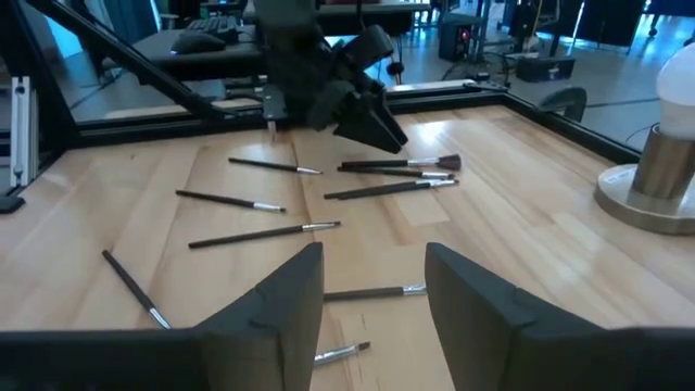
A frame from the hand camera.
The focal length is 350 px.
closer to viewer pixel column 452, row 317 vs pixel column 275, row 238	Pixel column 452, row 317
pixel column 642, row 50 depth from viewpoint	168 in
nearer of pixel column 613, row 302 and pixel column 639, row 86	Pixel column 613, row 302
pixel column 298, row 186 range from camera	16 in
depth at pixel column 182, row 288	11 in
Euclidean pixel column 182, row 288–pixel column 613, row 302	13 in
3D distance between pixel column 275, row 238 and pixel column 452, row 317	10 in
